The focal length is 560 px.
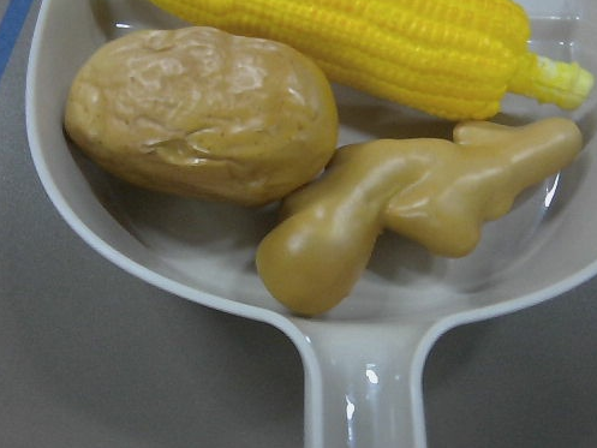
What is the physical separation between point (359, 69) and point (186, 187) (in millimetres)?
77

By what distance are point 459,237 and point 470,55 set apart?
0.214 feet

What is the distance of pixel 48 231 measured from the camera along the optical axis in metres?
0.23

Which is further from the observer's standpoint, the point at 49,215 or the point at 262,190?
the point at 49,215

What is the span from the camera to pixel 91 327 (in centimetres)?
22.0

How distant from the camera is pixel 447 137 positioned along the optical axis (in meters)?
0.23

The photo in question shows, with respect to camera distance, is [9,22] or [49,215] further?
[9,22]

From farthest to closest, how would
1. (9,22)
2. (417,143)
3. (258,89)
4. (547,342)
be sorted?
(9,22)
(547,342)
(417,143)
(258,89)

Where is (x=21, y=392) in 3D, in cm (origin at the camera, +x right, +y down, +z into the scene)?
(-10.3, 6.3, 21.2)

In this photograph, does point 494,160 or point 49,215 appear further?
point 49,215

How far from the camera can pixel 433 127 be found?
23.4 cm

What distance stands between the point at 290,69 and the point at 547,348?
0.490 feet

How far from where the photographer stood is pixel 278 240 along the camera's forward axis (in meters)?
0.19

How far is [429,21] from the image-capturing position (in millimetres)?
197

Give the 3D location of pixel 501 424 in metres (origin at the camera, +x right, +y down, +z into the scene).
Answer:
(0.078, 0.077, 0.212)

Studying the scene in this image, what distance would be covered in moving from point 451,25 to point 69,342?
0.18 metres

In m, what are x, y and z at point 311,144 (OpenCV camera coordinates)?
(0.004, -0.026, 0.183)

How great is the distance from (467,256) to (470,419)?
6.3 cm

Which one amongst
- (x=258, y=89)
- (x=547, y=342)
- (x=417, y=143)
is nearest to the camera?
(x=258, y=89)

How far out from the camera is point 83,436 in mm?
208

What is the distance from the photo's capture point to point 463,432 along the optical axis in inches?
8.31

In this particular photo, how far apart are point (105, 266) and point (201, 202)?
1.92 inches

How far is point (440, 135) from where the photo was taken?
0.763 feet
